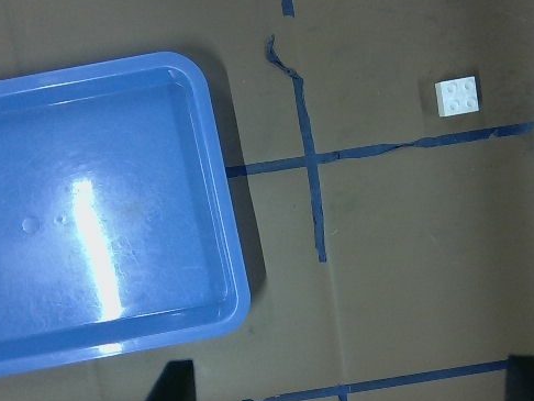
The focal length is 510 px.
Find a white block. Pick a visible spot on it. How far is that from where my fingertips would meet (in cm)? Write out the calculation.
Where the fingertips would meet: at (347, 368), depth ≈ 16.0 cm
White block: at (457, 97), depth ≈ 46.5 cm
Ahead = object depth - fingertip depth = 46.5 - 16.0 = 30.5 cm
Right of the fingertips ≈ 12.3 cm
Down from the fingertips ≈ -13.7 cm
Straight-line distance = sqrt(ahead^2 + right^2 + down^2) = sqrt(30.5^2 + 12.3^2 + (-13.7)^2) = 35.6 cm
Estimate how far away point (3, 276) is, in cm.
49.5
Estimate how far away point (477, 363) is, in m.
0.53
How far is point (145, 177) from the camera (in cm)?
48.6
